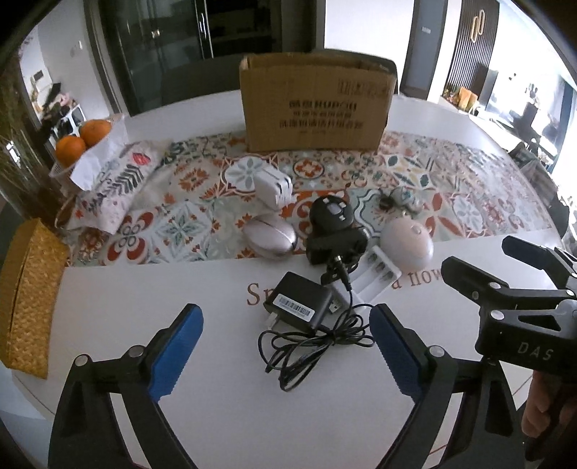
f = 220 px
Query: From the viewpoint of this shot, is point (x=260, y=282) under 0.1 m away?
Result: no
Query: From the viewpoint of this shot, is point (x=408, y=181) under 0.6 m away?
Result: yes
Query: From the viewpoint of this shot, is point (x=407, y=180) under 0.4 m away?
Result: yes
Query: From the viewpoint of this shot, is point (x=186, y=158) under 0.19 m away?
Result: no
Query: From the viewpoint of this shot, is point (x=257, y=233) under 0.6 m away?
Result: yes
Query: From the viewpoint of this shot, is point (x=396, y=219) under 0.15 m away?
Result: no
